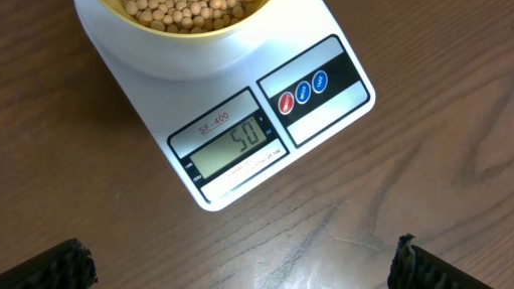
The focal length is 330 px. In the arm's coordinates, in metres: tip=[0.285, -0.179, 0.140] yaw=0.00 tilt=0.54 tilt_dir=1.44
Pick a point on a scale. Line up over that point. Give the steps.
Scale: at (235, 119)
Spot straight below the gripper: (227, 209)
Gap right in the picture: about 0.005 m
Gap up in the picture: about 0.063 m
Picture right, in the arm's axes = (cos(yaw), sin(yaw)) = (cos(0.00), sin(0.00)) = (1.000, 0.000)
Picture up, in the arm's axes = (-sin(yaw), cos(yaw)) = (0.000, 1.000)
Move = gap right * picture right + gap up * picture up = 0.005 * (1.000, 0.000) + 0.063 * (0.000, 1.000) = (0.005, 0.063) m
Goal = tip + move = (0.285, -0.179) + (0.005, 0.063) = (0.290, -0.116) m
Distance to move = sqrt(0.005^2 + 0.063^2) = 0.063 m
Already lined up (within 0.02 m)? 0.063 >= 0.02, so no
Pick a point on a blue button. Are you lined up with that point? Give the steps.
Blue button: at (320, 79)
Spot straight below the gripper: (227, 209)
Gap right in the picture: about 0.064 m
Gap up in the picture: about 0.093 m
Picture right, in the arm's axes = (cos(yaw), sin(yaw)) = (cos(0.00), sin(0.00)) = (1.000, 0.000)
Picture up, in the arm's axes = (-sin(yaw), cos(yaw)) = (0.000, 1.000)
Move = gap right * picture right + gap up * picture up = 0.064 * (1.000, 0.000) + 0.093 * (0.000, 1.000) = (0.064, 0.093) m
Goal = tip + move = (0.285, -0.179) + (0.064, 0.093) = (0.349, -0.086) m
Distance to move = sqrt(0.064^2 + 0.093^2) = 0.113 m
Lined up (within 0.02 m)? 0.113 >= 0.02, so no
